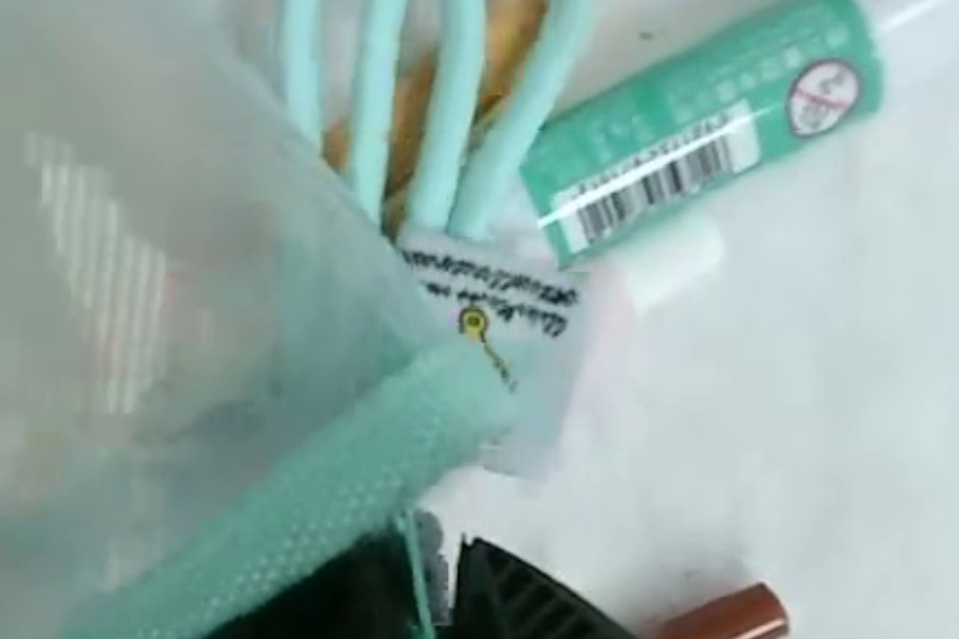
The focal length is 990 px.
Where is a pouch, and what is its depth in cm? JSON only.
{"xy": [32, 281], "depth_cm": 15.4}
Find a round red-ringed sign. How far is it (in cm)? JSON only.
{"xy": [825, 91], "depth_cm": 15.2}
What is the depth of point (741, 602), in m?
0.163
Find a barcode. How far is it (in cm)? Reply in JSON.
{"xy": [650, 182], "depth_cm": 15.3}
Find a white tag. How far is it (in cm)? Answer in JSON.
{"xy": [507, 317], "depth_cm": 15.2}
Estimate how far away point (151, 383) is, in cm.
15.3
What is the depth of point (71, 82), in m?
0.156
